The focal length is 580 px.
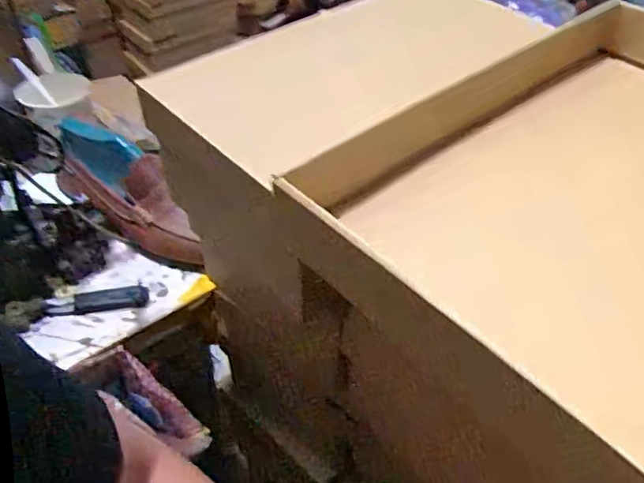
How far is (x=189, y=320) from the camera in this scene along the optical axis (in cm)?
63.6

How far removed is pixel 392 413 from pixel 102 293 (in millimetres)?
365

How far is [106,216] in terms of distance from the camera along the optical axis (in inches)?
25.89

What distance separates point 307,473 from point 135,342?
0.30m

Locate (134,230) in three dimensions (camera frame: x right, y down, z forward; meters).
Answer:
(-0.215, -0.012, 0.660)

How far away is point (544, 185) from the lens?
47.0 centimetres

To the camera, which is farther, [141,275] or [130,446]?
[141,275]

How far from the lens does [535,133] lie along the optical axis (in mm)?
443

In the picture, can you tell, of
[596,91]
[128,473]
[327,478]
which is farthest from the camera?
[327,478]

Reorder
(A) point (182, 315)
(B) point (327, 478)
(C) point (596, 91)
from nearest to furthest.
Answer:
(C) point (596, 91) < (A) point (182, 315) < (B) point (327, 478)

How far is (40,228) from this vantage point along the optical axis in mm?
605

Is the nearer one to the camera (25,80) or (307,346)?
(307,346)

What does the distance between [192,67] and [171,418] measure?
1.246 feet

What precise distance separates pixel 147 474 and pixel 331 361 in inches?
10.99

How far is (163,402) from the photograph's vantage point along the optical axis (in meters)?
0.63

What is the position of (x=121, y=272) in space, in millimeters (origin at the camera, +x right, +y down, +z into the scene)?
(-225, 35, 646)

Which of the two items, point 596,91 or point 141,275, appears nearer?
point 596,91

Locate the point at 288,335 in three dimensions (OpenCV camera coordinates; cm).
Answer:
(-4.0, 11.1, 67.9)

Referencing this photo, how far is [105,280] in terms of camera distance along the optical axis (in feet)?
2.09

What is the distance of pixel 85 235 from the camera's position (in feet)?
2.22

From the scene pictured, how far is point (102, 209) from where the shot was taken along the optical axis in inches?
25.74

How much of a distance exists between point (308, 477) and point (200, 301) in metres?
0.29

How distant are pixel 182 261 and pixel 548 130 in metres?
0.41
